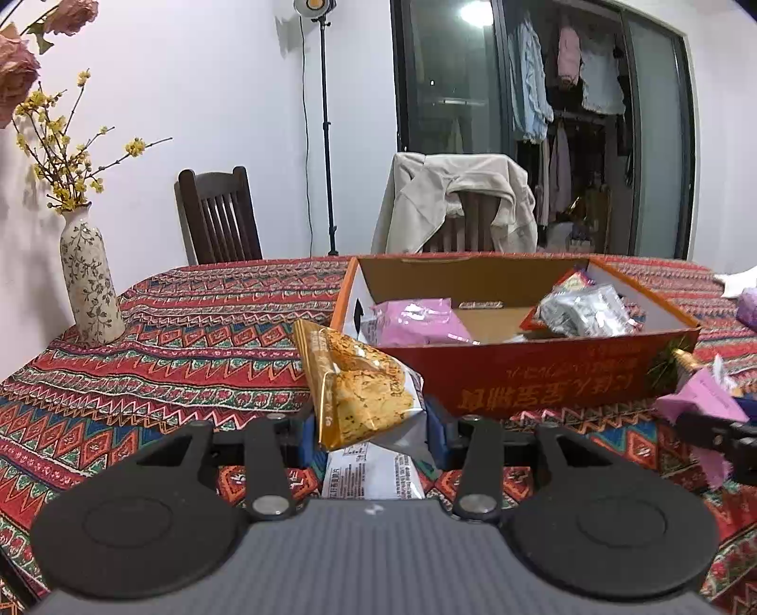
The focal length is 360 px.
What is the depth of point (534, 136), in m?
2.19
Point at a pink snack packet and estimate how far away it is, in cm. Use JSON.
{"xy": [403, 321], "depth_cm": 25.7}
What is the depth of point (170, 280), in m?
0.63
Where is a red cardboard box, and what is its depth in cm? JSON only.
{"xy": [500, 379], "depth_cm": 22.9}
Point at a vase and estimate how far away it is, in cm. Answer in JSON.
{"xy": [93, 297], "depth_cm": 35.4}
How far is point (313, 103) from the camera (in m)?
1.56
